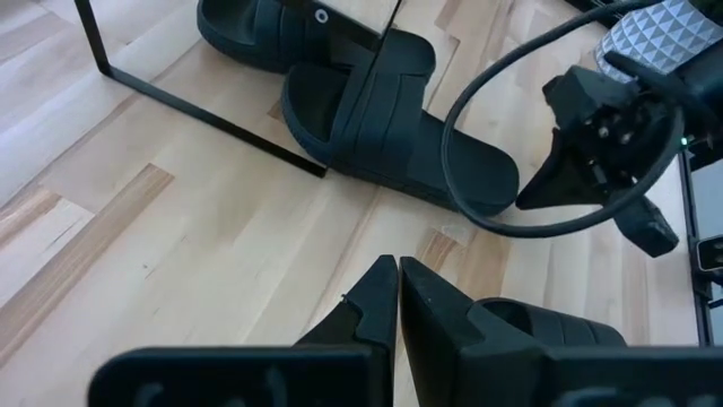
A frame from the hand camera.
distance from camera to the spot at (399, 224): 326 mm
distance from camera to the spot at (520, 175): 393 mm
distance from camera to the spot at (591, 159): 296 mm
